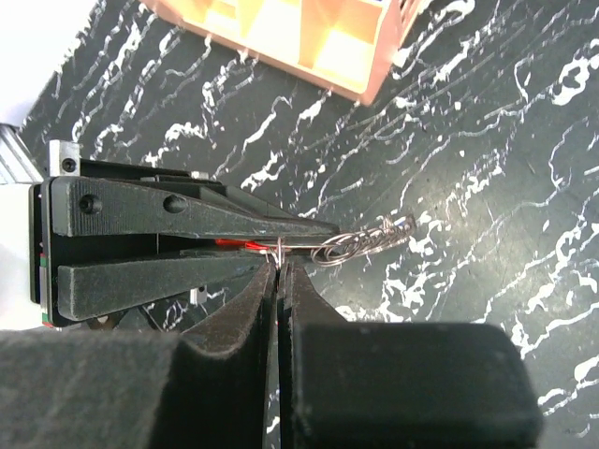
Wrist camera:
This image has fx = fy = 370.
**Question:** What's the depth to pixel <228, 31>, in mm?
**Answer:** 450 millimetres.

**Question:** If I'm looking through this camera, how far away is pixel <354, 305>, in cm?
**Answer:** 40.4 centimetres.

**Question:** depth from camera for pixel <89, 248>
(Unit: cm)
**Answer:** 15.5 centimetres.

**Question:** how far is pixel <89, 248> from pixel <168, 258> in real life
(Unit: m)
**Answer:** 0.032 metres.

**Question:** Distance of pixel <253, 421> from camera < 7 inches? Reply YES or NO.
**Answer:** YES.

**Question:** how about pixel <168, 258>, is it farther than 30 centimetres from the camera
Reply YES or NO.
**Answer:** NO.

